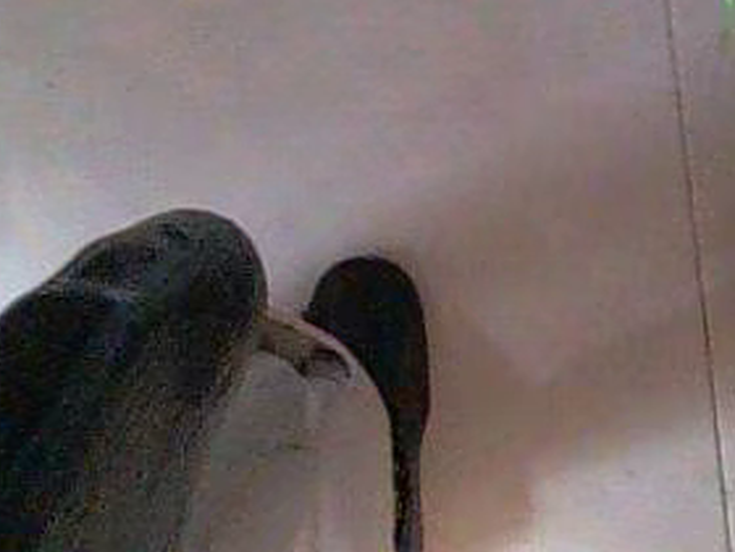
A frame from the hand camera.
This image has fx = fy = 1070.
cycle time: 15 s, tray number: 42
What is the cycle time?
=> 15 s
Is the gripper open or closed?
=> It's not clear from this photo, as no pair of gripper jaws can be made out for certain.
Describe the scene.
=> The blurry photo shows a pale, pinkish-grey surface with soft shadows and a thin dark line running down the right side. A dark, rounded shape comes in from the lower left, and next to it is a black shape with a rounded top that narrows toward the bottom. A bit of green shows in the top right corner.
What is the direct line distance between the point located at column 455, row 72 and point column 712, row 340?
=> Roughly 0.226 m.
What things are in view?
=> A dark rounded object at the lower left, a black paddle-shaped object beside it, and a pale surface with a thin dark line.
